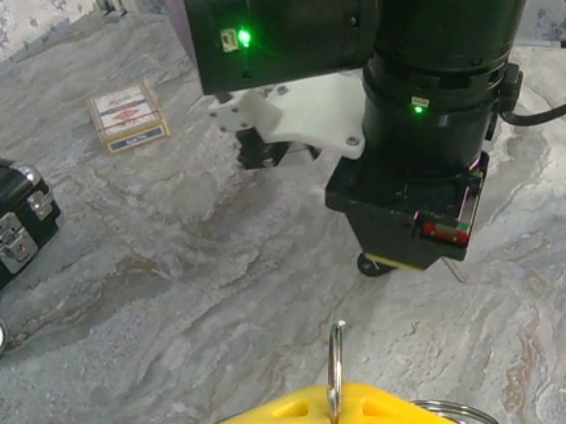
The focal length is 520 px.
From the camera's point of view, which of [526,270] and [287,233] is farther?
[287,233]

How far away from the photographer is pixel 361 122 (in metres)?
0.25

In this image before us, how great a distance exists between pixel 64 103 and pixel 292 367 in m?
0.42

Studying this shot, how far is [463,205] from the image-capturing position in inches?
8.79

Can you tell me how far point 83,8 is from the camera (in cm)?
79.8

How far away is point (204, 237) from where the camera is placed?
1.319 feet

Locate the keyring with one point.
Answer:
(336, 365)

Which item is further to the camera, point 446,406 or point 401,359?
point 401,359

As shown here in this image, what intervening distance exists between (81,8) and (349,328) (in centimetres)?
69.2

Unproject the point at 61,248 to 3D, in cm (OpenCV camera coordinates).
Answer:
(-17.1, 2.9, 41.4)

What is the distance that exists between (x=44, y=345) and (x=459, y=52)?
1.022 feet

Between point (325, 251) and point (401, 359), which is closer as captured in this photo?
point (401, 359)

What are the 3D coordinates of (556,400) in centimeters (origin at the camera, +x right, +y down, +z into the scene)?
(15.0, 10.4, 27.1)

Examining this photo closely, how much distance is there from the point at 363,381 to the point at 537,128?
28.7cm

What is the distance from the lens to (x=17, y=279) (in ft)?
1.30

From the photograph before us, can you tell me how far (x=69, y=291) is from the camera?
380mm

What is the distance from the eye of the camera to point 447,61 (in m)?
0.19

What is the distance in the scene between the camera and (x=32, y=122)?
1.835 ft
